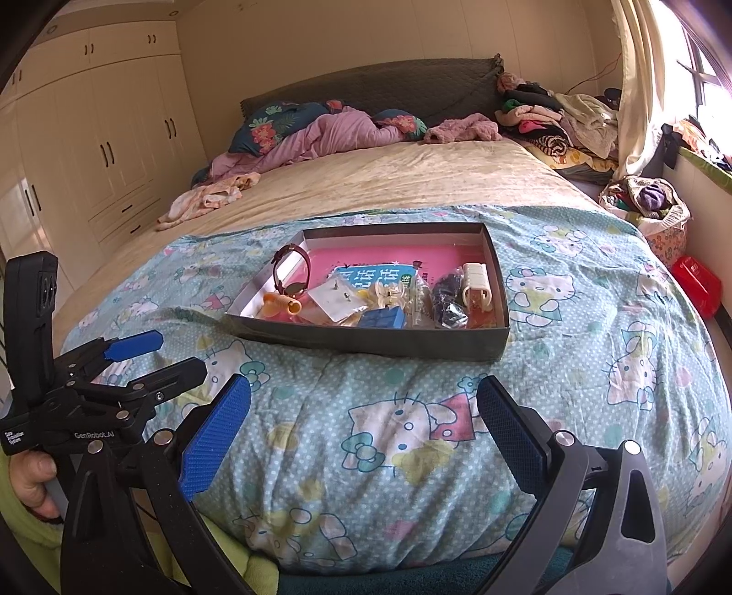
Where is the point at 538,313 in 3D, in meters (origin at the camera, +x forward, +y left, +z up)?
(0.261, -0.189, -0.014)

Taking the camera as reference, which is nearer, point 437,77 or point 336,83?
point 437,77

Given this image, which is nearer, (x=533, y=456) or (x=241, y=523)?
(x=533, y=456)

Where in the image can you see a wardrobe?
(92,151)

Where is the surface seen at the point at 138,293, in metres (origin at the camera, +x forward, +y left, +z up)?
(0.497, 0.522, 0.016)

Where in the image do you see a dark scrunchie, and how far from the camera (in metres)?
(446, 293), 0.263 metres

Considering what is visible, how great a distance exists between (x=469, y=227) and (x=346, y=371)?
27.6 cm

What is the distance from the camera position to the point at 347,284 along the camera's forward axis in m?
0.31

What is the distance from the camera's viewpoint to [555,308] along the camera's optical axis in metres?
0.26

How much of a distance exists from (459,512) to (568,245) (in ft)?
1.36

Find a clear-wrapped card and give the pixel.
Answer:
(336, 298)

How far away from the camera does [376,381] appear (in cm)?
25.3

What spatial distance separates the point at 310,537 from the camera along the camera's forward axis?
0.16 m

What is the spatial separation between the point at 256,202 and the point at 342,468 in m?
0.86

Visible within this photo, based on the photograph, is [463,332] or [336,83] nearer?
[463,332]

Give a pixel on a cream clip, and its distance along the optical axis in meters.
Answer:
(476, 282), 0.258 meters

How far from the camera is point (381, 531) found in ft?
0.50

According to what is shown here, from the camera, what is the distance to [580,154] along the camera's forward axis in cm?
107.0

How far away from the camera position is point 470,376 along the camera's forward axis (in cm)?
23.6

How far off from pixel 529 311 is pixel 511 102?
67.98 inches

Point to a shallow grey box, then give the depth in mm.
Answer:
[366, 341], 259 mm

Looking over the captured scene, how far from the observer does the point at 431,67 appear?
1.45 metres

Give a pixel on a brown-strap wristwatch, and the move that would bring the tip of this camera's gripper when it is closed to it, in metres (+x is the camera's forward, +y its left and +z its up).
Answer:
(290, 270), offset (0.299, 0.116, 0.083)
